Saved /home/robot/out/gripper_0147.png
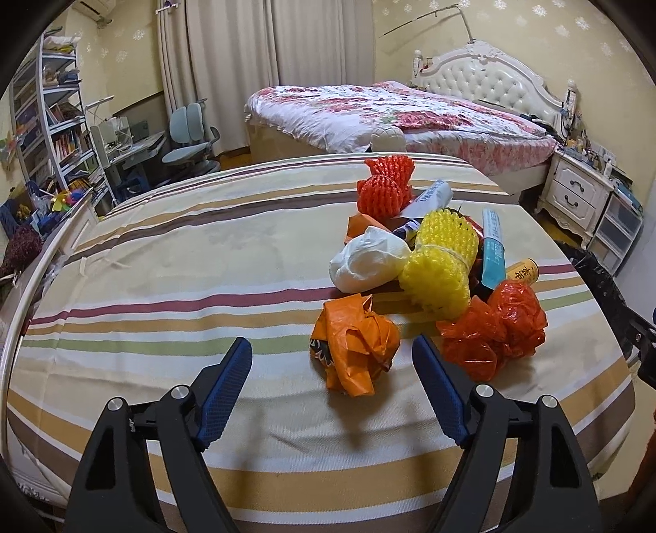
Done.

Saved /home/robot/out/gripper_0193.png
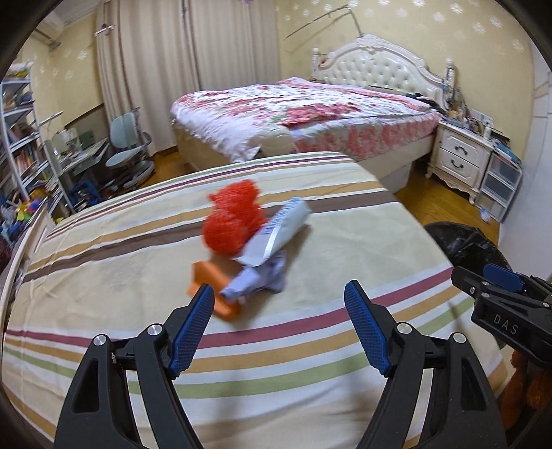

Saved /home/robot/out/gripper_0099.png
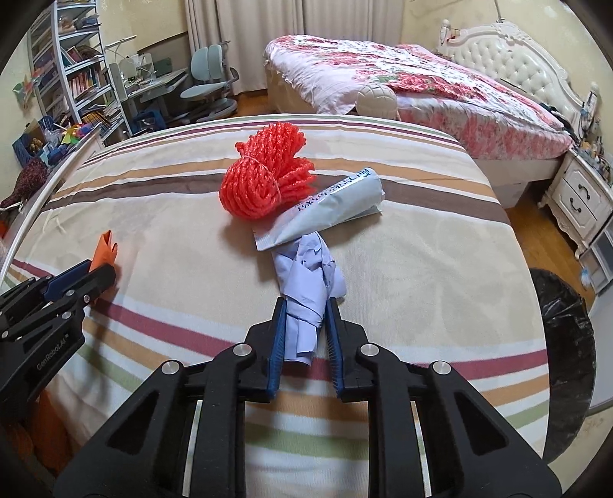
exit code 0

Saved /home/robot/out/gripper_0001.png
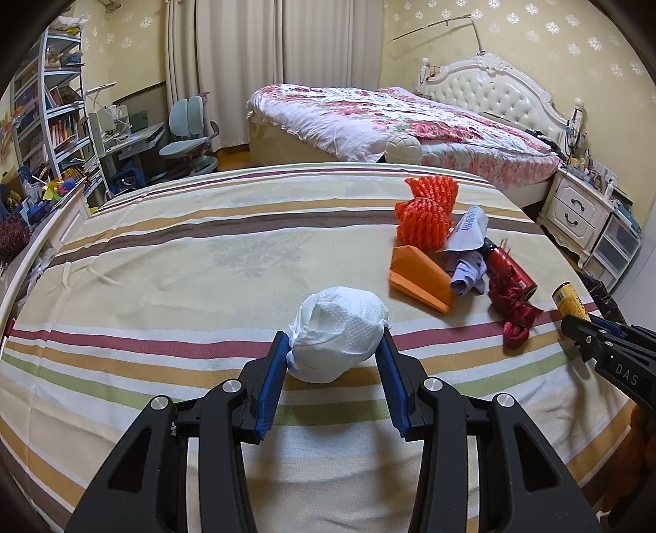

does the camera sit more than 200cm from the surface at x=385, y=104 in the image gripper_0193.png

No.

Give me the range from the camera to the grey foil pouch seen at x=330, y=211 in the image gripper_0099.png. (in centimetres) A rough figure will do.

14

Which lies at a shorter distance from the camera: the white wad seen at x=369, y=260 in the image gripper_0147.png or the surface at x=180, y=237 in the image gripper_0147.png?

white wad seen at x=369, y=260 in the image gripper_0147.png

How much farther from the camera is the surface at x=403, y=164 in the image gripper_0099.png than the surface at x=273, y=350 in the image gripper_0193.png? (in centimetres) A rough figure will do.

8

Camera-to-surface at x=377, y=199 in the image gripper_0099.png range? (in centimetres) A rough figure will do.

15

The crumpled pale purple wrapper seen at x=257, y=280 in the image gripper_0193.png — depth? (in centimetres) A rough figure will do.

16

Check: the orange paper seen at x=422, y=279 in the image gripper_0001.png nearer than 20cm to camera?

Yes.

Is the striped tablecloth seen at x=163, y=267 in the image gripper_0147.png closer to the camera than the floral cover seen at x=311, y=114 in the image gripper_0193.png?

Yes.

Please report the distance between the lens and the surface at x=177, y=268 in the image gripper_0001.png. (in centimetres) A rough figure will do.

19

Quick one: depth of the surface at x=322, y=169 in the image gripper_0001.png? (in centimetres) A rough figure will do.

35

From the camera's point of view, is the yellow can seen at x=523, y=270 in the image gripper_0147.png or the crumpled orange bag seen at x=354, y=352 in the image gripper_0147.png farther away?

yellow can

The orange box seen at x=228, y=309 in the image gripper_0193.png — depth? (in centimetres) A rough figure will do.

16

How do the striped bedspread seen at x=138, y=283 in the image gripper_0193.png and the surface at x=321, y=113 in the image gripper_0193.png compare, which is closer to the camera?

striped bedspread seen at x=138, y=283 in the image gripper_0193.png

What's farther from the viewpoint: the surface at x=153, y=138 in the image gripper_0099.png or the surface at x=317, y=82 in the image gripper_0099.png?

surface at x=317, y=82 in the image gripper_0099.png

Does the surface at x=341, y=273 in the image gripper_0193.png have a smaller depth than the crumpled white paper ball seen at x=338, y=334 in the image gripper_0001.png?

No.

